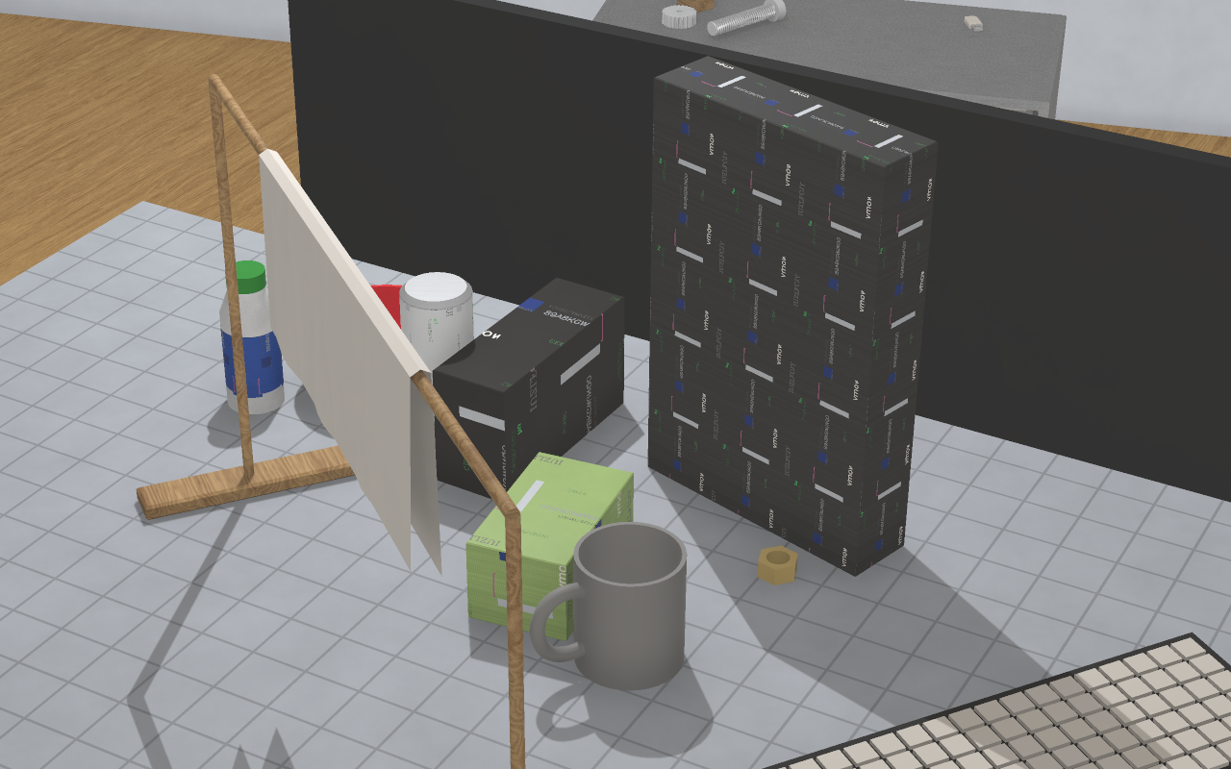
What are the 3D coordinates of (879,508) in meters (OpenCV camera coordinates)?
(0.181, 0.086, 1.576)

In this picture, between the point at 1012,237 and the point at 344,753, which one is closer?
the point at 344,753

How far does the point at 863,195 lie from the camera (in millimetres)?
1449

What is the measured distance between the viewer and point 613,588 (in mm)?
1439

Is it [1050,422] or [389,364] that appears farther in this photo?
[1050,422]

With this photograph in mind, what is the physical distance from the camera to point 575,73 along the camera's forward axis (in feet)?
6.882

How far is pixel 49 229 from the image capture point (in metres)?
3.625

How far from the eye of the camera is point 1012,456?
1723mm

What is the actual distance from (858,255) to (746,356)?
0.472ft

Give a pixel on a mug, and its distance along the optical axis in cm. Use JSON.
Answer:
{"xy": [622, 616], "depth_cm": 144.8}

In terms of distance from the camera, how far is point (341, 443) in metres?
1.336

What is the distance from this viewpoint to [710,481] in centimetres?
166.0

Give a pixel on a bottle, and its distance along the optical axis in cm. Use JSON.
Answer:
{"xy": [254, 341], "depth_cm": 173.6}

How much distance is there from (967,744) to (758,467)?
0.289m

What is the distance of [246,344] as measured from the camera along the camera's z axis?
173.6 cm

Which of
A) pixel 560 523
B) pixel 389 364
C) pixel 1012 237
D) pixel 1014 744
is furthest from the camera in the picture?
pixel 1012 237

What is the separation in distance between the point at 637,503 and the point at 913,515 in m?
0.199

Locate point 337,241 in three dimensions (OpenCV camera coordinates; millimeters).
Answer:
(-158, -81, 1304)

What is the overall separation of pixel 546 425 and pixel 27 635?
0.400 metres
